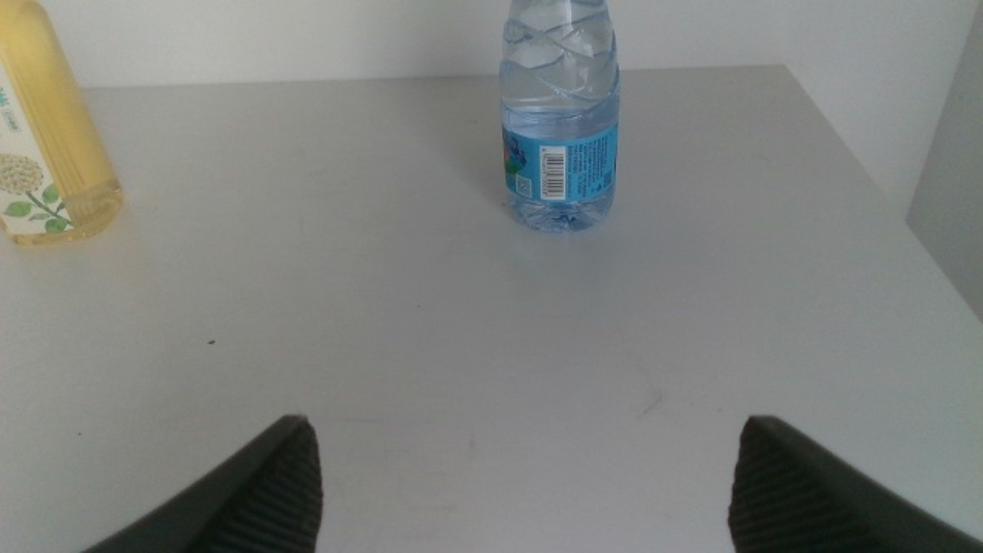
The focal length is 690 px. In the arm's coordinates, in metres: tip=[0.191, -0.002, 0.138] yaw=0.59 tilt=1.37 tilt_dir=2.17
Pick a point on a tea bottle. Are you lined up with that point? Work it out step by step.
Tea bottle: at (45, 139)
Where the gripper would land if lowered vertically: below the picture
Error right in the picture ~ -0.263 m
Error up in the picture ~ 0.293 m
Picture right, in the arm's axes = (cos(yaw), sin(yaw)) = (cos(0.59), sin(0.59)) = (0.831, 0.556)
Picture up, in the arm's axes = (-sin(yaw), cos(yaw)) = (-0.556, 0.831)
Move = error right * picture right + error up * picture up = -0.263 * (0.831, 0.556) + 0.293 * (-0.556, 0.831) = (-0.381, 0.097) m
New position = tip + move = (0.191, -0.002) + (-0.381, 0.097) = (-0.190, 0.095) m
Length of the move = sqrt((-0.381)**2 + 0.097**2) = 0.393 m
Lined up (within 0.02 m)? 0.393 >= 0.02, so no
